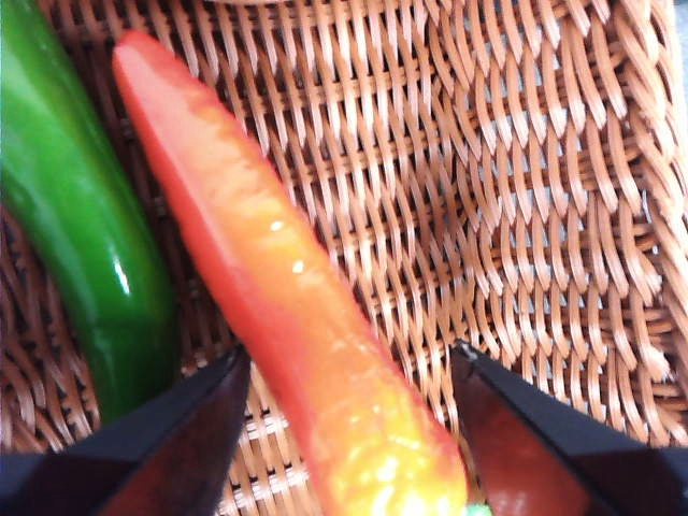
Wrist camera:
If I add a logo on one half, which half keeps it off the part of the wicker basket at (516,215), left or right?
left
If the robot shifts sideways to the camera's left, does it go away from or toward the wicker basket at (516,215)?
away from
